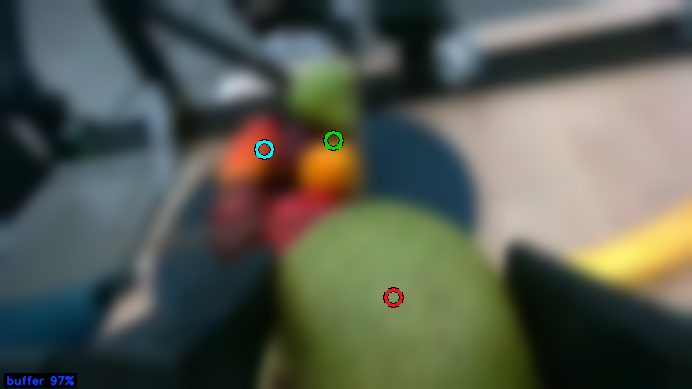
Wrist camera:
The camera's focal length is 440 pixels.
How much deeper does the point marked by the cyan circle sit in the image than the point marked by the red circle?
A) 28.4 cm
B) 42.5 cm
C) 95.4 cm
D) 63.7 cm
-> B
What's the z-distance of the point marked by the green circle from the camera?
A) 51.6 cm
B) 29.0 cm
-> A
